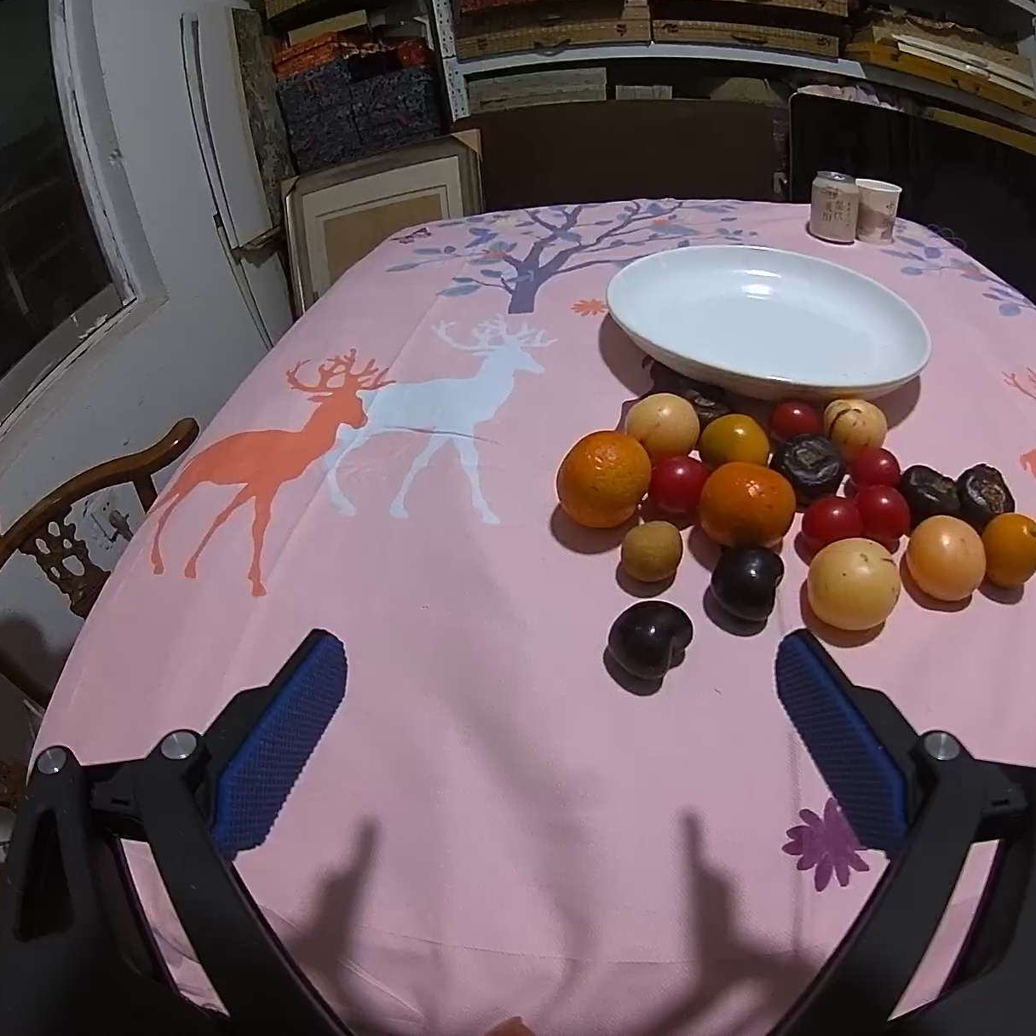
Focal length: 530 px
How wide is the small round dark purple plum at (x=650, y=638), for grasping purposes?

3.2 cm

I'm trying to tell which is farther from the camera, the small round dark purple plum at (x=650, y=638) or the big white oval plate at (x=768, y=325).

the big white oval plate

